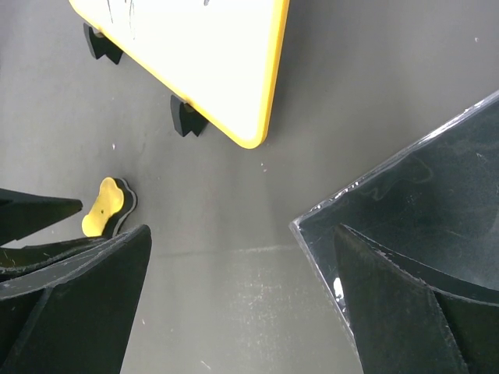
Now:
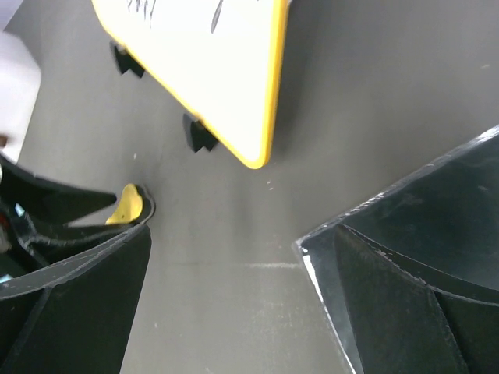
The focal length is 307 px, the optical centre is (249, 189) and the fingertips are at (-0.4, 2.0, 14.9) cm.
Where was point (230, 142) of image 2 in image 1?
[222, 122]
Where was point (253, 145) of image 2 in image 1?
[250, 124]
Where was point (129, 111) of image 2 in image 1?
[106, 98]
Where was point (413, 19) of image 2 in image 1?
out of view
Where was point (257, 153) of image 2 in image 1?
[254, 132]
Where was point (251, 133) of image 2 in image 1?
[248, 110]
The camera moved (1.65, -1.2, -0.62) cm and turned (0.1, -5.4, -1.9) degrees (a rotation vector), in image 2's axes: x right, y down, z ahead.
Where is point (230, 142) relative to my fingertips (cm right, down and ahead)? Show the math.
Match in image 1: (222, 122)
Lens distortion: small
With the camera's turn undone = (222, 122) rotated by (-0.1, 5.4, 1.9) degrees = (253, 122)
Parallax in x = 253 - 230 = 23 px
Pixels from centre = 253 - 249 = 4 px
Depth = (focal length * move right - pixels from centre * move ahead) / parallax = (307 * 1.65 - 4 * (-0.62)) / 23 = (506.55 - (-2.48)) / 23 = 509.03 / 23 = 22.1 cm
Right of the camera = (x - centre x) * depth / focal length = (230 - 249) * 22.1 / 307 = -1.4 cm
Down from the camera = (y - centre y) * depth / focal length = (142 - 189) * 22.1 / 307 = -3.4 cm
Offset = (right, down, depth) - fingertips = (-1.4, -3.4, 22.1) - (-0.4, 2.0, 14.9) = (-1.0, -5.4, 7.2) cm
Is that point where the fingertips would close? no
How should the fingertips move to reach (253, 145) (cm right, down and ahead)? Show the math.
Match in image 1: (250, 124)
Lens distortion: small
With the camera's turn undone = (250, 124) rotated by (-0.1, 5.4, 1.9) degrees = (281, 125)
Parallax in x = 281 - 253 = 28 px
Pixels from centre = 281 - 249 = 32 px
Depth = (focal length * move right - pixels from centre * move ahead) / parallax = (307 * 1.65 - 32 * (-0.62)) / 28 = (506.55 - (-19.84)) / 28 = 526.39 / 28 = 18.8 cm
Right of the camera = (x - centre x) * depth / focal length = (253 - 249) * 18.8 / 307 = 0.2 cm
Down from the camera = (y - centre y) * depth / focal length = (145 - 189) * 18.8 / 307 = -2.7 cm
Offset = (right, down, depth) - fingertips = (0.2, -2.7, 18.8) - (-0.4, 2.0, 14.9) = (0.6, -4.7, 3.9) cm
Is that point where the fingertips would close? no
